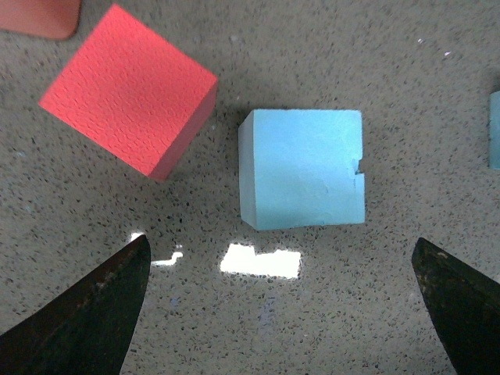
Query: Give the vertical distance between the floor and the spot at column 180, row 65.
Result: approx. 5.9 centimeters
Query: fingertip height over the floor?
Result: approx. 11.3 centimeters
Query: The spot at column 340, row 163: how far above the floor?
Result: approx. 6.0 centimeters
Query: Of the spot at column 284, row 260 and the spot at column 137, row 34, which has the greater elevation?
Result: the spot at column 137, row 34
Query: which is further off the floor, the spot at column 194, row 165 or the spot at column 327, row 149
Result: the spot at column 327, row 149
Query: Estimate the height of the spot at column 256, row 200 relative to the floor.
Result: approx. 5.9 centimeters
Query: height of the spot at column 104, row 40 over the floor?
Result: approx. 6.0 centimeters
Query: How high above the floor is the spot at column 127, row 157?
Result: approx. 5.9 centimeters
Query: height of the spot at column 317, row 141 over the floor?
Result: approx. 6.0 centimeters
